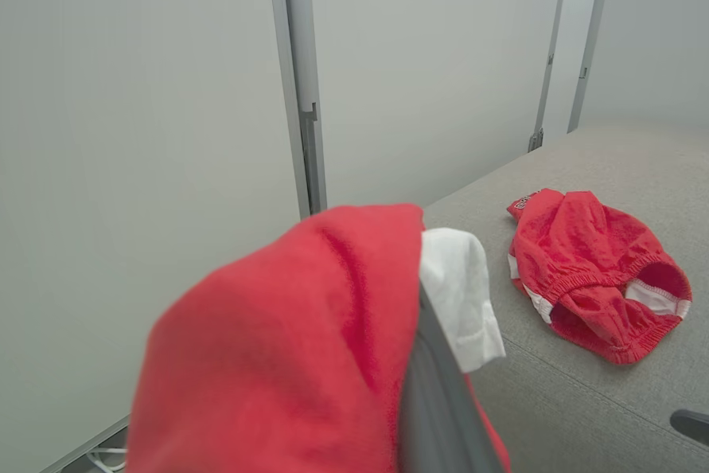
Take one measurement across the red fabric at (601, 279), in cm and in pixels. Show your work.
Actual size ~ 21.5 cm
Endpoints: (530, 195), (656, 344)
Apparent size = sqrt((656 - 530)**2 + (344 - 195)**2) = 195 px
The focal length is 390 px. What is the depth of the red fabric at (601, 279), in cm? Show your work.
Distance = focal length * actual size / apparent size = 390 * 21.5 / 195 = 43.0 cm
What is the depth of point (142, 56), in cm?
49.3
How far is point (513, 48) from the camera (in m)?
1.153
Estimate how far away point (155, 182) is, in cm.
55.4
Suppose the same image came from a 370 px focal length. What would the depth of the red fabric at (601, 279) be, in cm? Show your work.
Distance = focal length * actual size / apparent size = 370 * 21.5 / 195 = 40.8 cm
